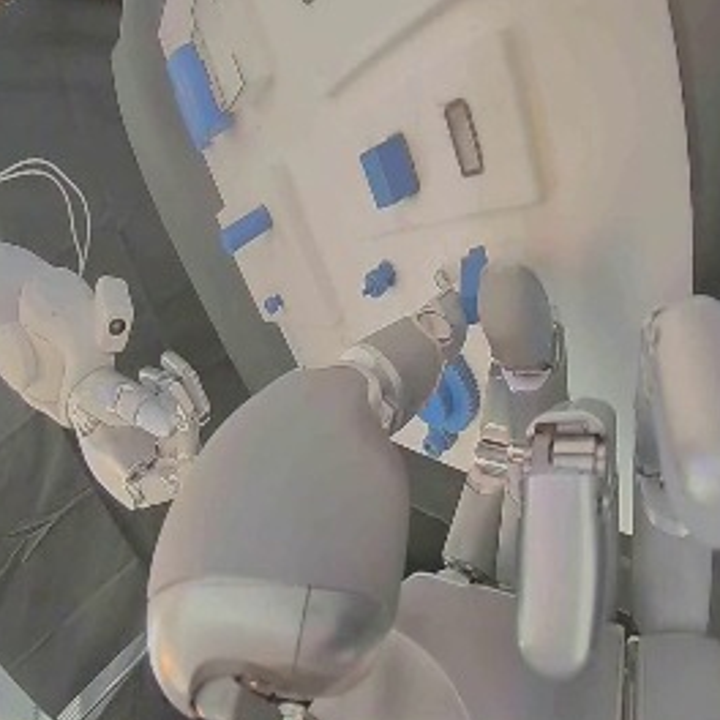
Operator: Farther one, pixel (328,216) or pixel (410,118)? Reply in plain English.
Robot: It would be pixel (328,216).
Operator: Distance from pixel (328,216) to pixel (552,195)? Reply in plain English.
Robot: About 14.1 centimetres apart.
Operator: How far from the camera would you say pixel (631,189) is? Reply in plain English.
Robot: Estimated at 9.6 centimetres.
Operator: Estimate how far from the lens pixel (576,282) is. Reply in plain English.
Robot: I'd estimate 12.8 centimetres.
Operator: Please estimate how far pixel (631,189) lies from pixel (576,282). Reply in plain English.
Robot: Approximately 3.9 centimetres.
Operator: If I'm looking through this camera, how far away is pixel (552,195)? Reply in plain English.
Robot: That's 11.9 centimetres.
